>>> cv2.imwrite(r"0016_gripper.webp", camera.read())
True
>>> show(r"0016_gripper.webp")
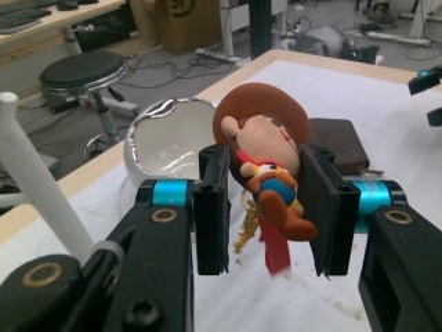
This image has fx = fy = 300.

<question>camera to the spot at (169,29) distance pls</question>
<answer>The depth of the spot at (169,29) is 247 centimeters.</answer>
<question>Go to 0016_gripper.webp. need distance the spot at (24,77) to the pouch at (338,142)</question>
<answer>From the spot at (24,77) to the pouch at (338,142) it is 174 centimeters.</answer>
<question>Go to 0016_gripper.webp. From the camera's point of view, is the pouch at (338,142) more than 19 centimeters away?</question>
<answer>Yes</answer>
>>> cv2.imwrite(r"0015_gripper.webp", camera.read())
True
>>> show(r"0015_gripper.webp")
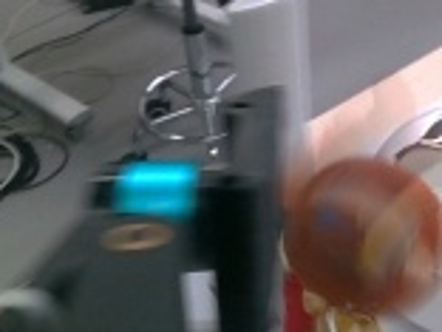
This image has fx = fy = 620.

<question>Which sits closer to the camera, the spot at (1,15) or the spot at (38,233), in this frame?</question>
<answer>When the spot at (1,15) and the spot at (38,233) are compared by distance to the camera, the closer is the spot at (38,233).</answer>
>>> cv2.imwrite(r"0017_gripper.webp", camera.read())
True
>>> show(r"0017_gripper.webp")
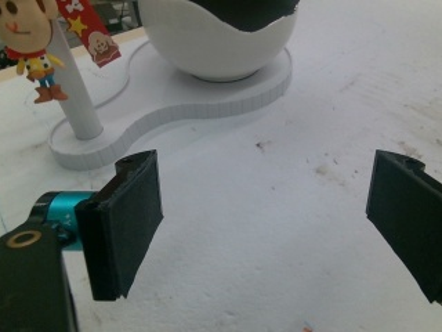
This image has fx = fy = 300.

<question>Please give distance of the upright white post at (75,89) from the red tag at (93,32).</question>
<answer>The distance from the upright white post at (75,89) to the red tag at (93,32) is 4 centimeters.</answer>
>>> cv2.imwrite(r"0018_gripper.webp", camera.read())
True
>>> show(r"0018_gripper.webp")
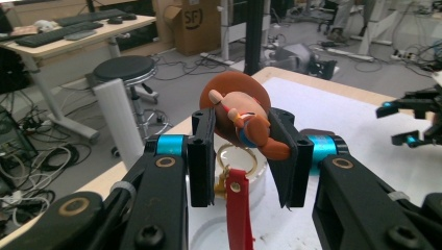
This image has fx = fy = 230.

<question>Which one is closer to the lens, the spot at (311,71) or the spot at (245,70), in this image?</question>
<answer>In the comparison between the spot at (311,71) and the spot at (245,70), the closer to the camera is the spot at (245,70).</answer>
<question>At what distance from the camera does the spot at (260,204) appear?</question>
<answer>Seen from the camera, the spot at (260,204) lies at a depth of 37 centimeters.</answer>
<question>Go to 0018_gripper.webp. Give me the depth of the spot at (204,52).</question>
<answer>Seen from the camera, the spot at (204,52) lies at a depth of 266 centimeters.</answer>
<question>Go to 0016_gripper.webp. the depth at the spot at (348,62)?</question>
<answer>By my estimate, the spot at (348,62) is 69 centimeters from the camera.</answer>
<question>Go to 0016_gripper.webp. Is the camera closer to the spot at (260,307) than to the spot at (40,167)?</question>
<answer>No</answer>
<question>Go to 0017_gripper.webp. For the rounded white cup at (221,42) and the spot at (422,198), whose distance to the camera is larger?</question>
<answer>Of the rounded white cup at (221,42) and the spot at (422,198), the one farther from the camera is the rounded white cup at (221,42).</answer>
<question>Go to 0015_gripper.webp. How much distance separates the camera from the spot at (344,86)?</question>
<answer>In camera coordinates, the spot at (344,86) has a depth of 161 centimeters.</answer>
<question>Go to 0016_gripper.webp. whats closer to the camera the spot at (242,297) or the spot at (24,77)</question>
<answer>The nearer to the camera, of the spot at (242,297) and the spot at (24,77), is the spot at (242,297).</answer>
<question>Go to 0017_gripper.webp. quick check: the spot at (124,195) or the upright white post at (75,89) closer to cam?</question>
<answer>Measured from the camera, the closer of the spot at (124,195) and the upright white post at (75,89) is the spot at (124,195).</answer>
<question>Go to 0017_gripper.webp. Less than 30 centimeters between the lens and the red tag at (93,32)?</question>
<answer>Yes</answer>
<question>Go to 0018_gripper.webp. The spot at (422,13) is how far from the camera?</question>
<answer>The spot at (422,13) has a depth from the camera of 249 centimeters.</answer>
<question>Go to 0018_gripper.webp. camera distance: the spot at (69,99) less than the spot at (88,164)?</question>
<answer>No</answer>
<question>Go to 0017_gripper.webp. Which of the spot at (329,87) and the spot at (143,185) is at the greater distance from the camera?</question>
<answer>Of the spot at (329,87) and the spot at (143,185), the one sitting further away is the spot at (329,87).</answer>
